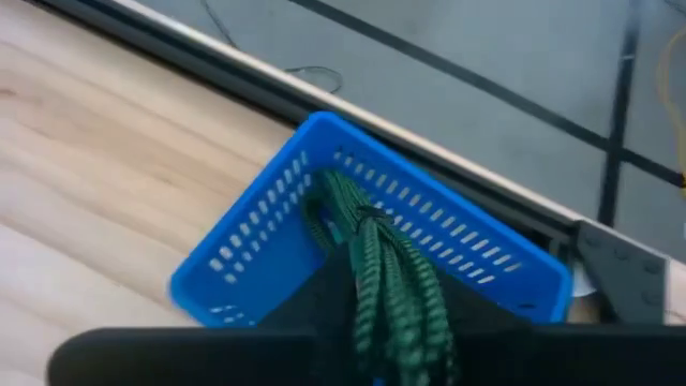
Q: to get to the blue basket at (258, 255), which way does the gripper go and how far on each axis
A: Left 57 mm, down 47 mm and forward 79 mm.
